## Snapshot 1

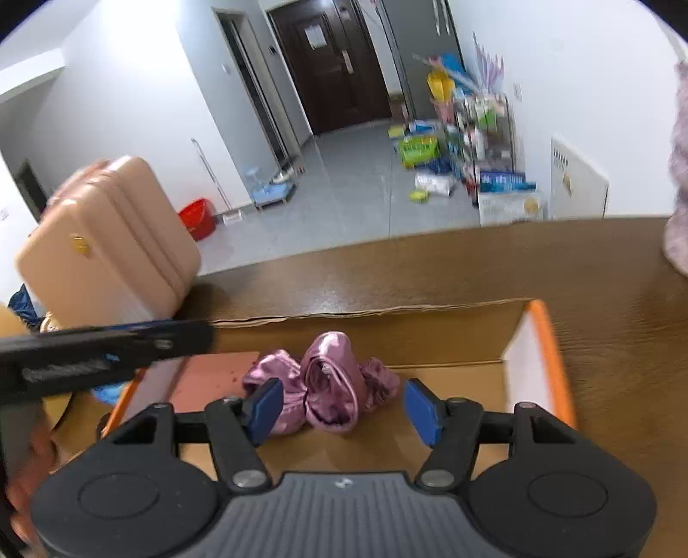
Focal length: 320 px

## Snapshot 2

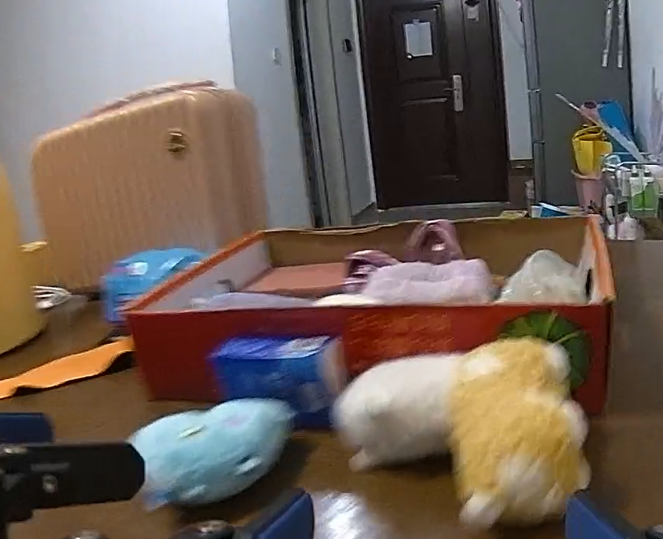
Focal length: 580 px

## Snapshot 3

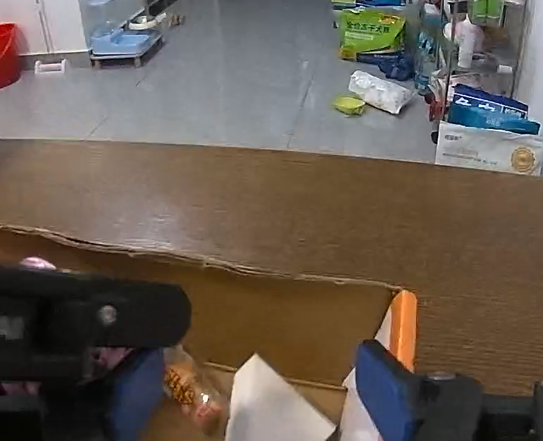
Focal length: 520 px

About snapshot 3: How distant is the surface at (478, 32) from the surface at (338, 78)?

0.816m

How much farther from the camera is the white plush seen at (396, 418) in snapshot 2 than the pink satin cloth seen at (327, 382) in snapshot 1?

0.065m

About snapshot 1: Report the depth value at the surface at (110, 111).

1.817m

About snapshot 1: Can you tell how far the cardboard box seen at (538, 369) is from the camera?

0.162m

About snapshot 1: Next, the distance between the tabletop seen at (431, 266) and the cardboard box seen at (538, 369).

0.189m

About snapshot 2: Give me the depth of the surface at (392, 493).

0.259m

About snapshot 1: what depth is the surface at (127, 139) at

2.039m

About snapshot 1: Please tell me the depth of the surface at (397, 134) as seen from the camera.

2.535m

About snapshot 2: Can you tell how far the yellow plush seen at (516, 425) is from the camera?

0.217m

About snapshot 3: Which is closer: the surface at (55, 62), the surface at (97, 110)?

the surface at (97, 110)

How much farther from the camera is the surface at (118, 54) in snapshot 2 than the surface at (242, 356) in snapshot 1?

2.643m

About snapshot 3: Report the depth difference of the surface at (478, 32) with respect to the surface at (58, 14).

-0.801m

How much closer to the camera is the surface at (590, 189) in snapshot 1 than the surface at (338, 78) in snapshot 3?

1.562m

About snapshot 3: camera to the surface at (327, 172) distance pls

0.358m

